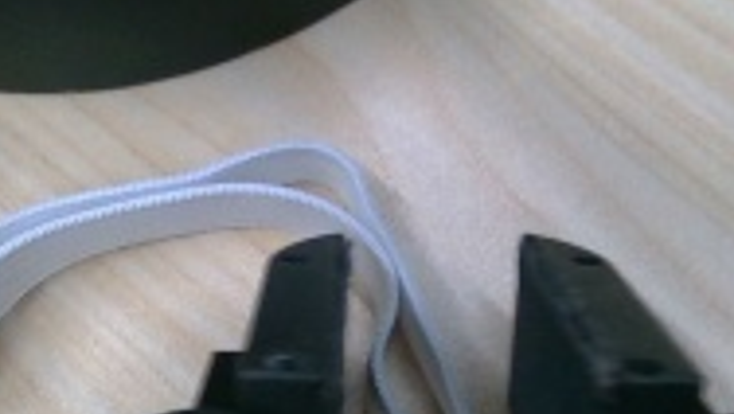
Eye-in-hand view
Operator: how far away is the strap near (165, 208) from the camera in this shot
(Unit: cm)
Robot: 11.1 centimetres
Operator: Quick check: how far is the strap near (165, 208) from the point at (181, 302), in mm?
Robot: 13 millimetres
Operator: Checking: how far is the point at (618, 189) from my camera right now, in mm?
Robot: 120 millimetres
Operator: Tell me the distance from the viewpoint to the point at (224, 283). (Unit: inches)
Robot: 4.5 inches
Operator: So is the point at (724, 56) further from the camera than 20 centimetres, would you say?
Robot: no
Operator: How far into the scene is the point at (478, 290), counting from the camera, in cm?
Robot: 11.4 centimetres
